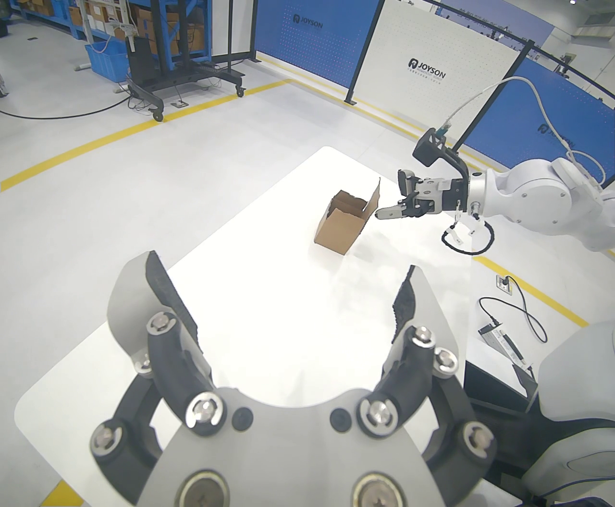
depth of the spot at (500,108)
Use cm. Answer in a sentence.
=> It's about 216.2 centimeters away.
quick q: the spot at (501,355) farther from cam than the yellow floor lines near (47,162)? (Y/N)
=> N
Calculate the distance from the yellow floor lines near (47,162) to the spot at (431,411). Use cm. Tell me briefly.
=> About 213.8 centimeters.
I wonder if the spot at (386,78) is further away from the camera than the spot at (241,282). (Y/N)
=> Y
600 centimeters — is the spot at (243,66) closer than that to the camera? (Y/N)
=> Y
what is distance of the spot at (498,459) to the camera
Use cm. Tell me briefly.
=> Approximately 58.7 centimeters.
